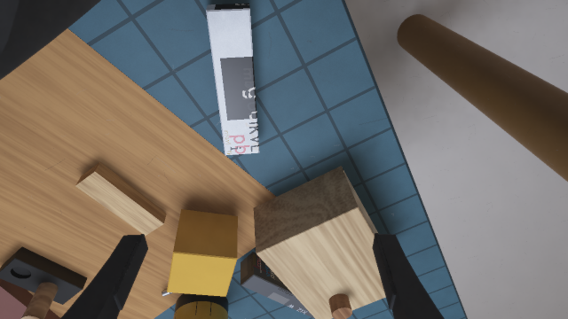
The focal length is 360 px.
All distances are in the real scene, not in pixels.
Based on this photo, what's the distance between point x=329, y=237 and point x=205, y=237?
101 millimetres
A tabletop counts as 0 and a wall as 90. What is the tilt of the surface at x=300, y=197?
90°
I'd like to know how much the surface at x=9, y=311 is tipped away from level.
0°
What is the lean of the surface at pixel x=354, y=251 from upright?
90°
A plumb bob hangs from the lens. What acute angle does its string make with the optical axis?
35°
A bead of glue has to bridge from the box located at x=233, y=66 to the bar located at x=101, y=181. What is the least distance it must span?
86 millimetres
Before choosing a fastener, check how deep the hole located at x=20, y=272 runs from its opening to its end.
4 millimetres
